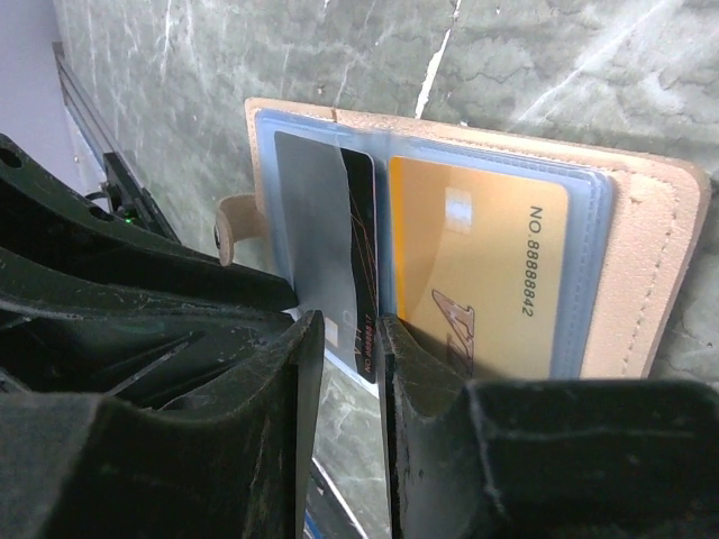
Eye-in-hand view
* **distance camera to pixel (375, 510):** 20.7 cm
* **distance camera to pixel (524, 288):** 9.9 cm
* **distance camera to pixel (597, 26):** 8.0 cm
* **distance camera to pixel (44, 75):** 51.3 cm
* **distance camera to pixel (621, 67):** 7.9 cm
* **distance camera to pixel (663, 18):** 7.2 cm
